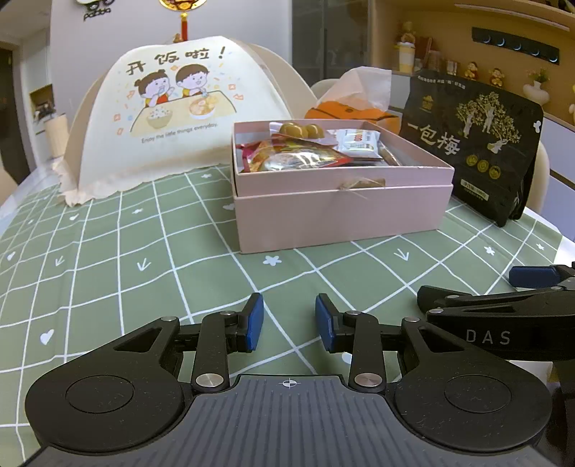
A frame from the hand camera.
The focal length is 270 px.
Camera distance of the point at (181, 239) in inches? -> The point at (181, 239) is at a depth of 9.3 inches.
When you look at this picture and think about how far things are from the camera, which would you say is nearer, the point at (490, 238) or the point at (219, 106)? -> Measured from the camera, the closer of the point at (490, 238) and the point at (219, 106) is the point at (490, 238).
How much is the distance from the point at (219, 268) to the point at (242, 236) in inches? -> Between the point at (219, 268) and the point at (242, 236), the distance is 1.2 inches.
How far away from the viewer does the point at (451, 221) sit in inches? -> In this image, the depth of the point at (451, 221) is roughly 10.5 inches.
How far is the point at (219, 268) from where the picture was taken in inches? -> The point at (219, 268) appears at a camera distance of 8.0 inches.
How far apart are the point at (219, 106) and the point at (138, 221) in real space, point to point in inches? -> As the crow flies, the point at (219, 106) to the point at (138, 221) is 9.1 inches.
